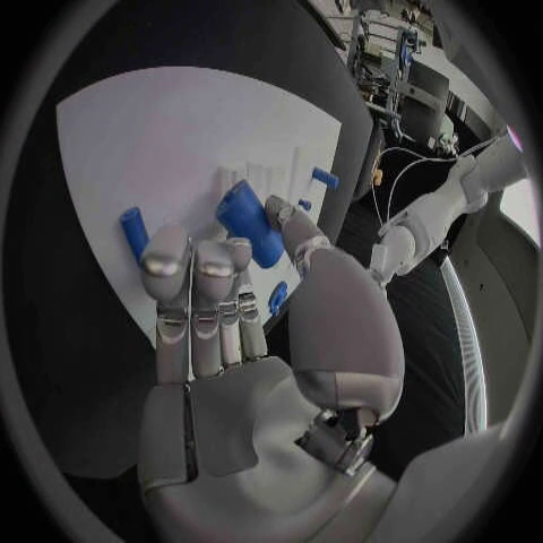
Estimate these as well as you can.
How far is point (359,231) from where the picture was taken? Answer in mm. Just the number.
1732
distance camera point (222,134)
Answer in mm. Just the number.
102
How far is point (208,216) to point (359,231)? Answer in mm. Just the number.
2059
